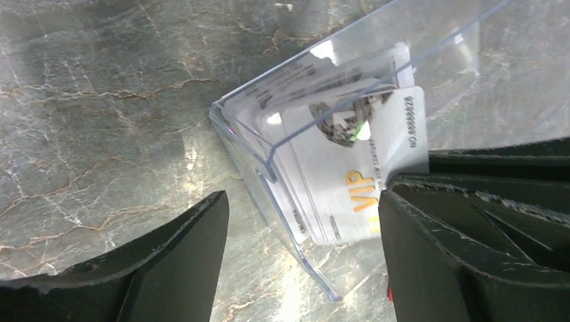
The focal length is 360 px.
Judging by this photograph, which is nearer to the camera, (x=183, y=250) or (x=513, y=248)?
(x=183, y=250)

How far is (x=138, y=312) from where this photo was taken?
0.239 feet

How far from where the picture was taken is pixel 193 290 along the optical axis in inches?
4.14

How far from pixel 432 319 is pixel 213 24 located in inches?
5.35

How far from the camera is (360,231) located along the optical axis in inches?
6.81

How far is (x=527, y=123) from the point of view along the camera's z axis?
0.332 m

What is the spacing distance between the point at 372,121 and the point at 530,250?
0.075 metres

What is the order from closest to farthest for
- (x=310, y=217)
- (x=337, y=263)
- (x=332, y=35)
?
(x=310, y=217) → (x=332, y=35) → (x=337, y=263)

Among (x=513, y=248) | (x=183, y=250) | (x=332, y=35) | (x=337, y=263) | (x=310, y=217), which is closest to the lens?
(x=183, y=250)

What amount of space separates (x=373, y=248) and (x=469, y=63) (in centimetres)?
15.7

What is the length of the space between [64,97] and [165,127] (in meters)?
0.039

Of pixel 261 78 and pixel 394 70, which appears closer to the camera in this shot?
pixel 394 70

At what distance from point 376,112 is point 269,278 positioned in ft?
0.462

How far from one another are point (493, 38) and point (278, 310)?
0.828 ft

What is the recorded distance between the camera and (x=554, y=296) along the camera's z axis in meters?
0.044

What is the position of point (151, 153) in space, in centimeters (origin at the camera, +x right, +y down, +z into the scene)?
(-5.8, -0.3, 16.2)

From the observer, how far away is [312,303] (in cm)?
26.2

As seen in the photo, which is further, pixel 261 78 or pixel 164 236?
pixel 261 78

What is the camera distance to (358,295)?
29.0 cm

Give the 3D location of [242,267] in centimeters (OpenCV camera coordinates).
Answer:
(-2.5, 6.3, 21.4)

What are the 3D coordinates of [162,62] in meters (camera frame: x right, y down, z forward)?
(-0.050, -0.041, 0.149)

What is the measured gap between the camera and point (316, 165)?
150 mm

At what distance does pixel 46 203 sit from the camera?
148 mm
